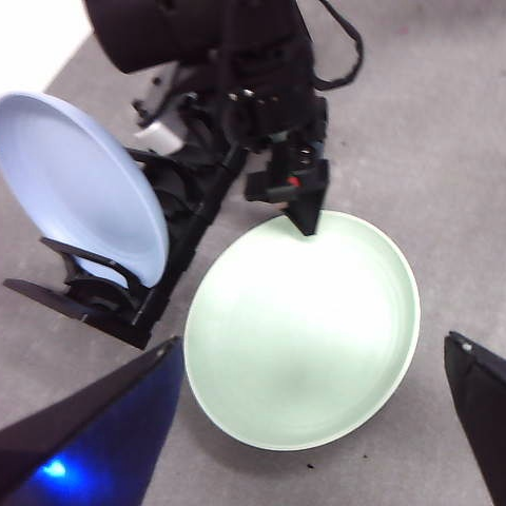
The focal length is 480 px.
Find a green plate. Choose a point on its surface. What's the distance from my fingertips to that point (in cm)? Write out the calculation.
Where the fingertips would meet: pixel (314, 350), depth ≈ 13.3 cm
Green plate: pixel (303, 329), depth ≈ 40.3 cm
Ahead = object depth - fingertip depth = 40.3 - 13.3 = 27.0 cm
Right of the fingertips ≈ -1.0 cm
Down from the fingertips ≈ 3.7 cm
Total distance = √(ahead² + right² + down²) = √(27.0² + (-1.0)² + 3.7²) = 27.3 cm
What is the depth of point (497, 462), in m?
0.105
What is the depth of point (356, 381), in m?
0.365
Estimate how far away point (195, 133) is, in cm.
51.8
